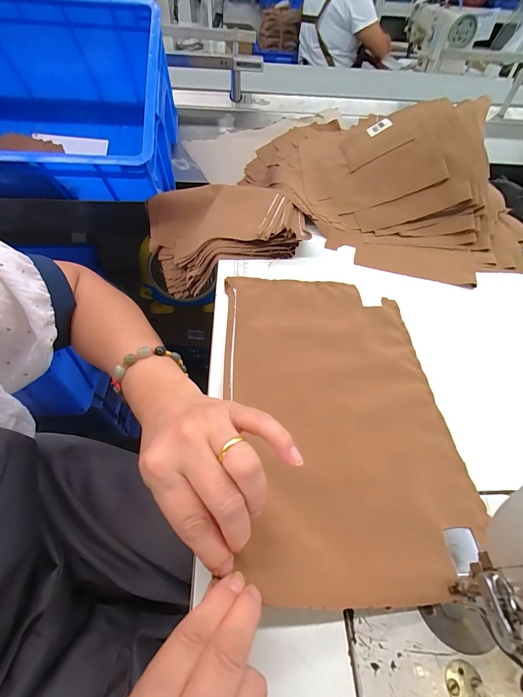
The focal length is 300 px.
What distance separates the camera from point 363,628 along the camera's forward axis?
0.216 meters

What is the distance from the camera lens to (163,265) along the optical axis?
576 millimetres

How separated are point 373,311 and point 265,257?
0.181 meters

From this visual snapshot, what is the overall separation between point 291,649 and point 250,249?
44.3cm

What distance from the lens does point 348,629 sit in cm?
21.6

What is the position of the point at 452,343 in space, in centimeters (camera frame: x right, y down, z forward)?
(29.9, -0.8, 47.6)

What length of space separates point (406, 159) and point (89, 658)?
79.4 centimetres

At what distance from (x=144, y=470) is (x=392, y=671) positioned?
0.215 m

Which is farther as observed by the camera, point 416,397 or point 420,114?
point 420,114

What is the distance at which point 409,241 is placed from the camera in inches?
20.15

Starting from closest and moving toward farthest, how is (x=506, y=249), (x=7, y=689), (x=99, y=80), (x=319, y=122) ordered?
(x=7, y=689) → (x=506, y=249) → (x=99, y=80) → (x=319, y=122)

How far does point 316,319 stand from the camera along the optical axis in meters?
0.397

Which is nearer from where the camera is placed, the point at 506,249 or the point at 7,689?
the point at 7,689

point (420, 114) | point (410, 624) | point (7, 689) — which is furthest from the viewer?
point (420, 114)

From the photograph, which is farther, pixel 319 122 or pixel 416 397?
pixel 319 122

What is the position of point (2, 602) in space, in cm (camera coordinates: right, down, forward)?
(-21.7, 21.4, 25.5)

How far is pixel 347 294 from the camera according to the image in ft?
1.409

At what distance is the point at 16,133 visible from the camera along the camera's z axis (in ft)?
2.195

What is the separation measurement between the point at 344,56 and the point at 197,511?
7.253ft

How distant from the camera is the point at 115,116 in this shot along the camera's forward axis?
0.692 meters

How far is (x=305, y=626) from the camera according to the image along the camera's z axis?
0.705ft

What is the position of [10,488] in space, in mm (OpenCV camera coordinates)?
(-209, 116, 252)

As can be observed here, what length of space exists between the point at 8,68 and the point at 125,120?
22.9 centimetres
